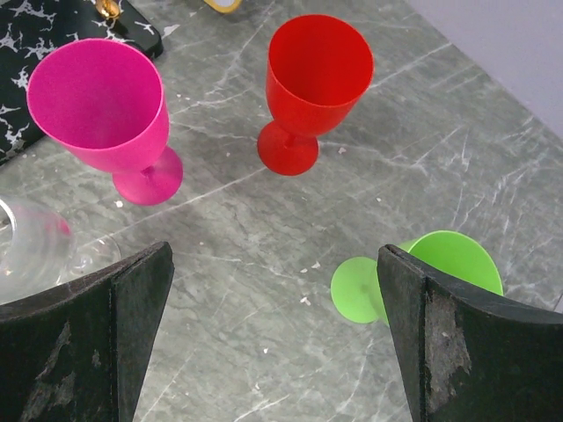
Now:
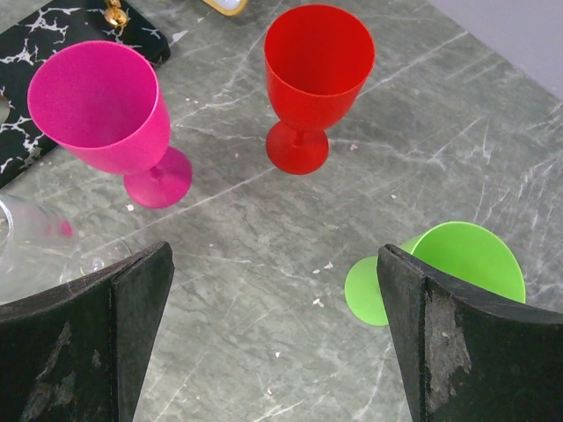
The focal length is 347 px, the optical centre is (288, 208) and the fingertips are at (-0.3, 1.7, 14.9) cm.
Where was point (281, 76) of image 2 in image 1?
[283, 84]
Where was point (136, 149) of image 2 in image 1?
[138, 151]
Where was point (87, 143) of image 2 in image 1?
[86, 143]
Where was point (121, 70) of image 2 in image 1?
[125, 71]
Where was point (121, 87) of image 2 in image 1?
[121, 86]
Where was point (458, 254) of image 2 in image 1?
[443, 259]
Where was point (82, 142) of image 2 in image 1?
[81, 142]
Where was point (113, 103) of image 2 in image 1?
[115, 103]
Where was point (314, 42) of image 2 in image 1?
[314, 50]
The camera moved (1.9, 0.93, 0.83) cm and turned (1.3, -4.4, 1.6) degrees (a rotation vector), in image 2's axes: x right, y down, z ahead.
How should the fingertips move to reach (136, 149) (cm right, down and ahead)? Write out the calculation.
In image 1: (138, 151)
Lens distortion: small
Corrected for the turn = (138, 151) rotated by (-1.3, 4.4, -1.6) degrees = (168, 164)
Shift in x = 168 − 136 = 32 px
Pixels from centre = 168 − 288 = -120 px
Depth = (focal length × move right − pixels from centre × move ahead) / shift = (347 × 1.9 − (-120) × 0.83) / 32 = (659.3 − (-99.6)) / 32 = 758.9 / 32 = 23.7 cm
Right of the camera = (x − centre x) × depth / focal length = (136 − 288) × 23.7 / 347 = -10.4 cm
Down from the camera = (y − centre y) × depth / focal length = (149 − 208) × 23.7 / 347 = -4.0 cm
Offset = (right, down, depth) − fingertips = (-10.4, -4.0, 23.7) − (-0.3, 1.7, 14.9) = (-10.1, -5.7, 8.8) cm
Between the fingers? no
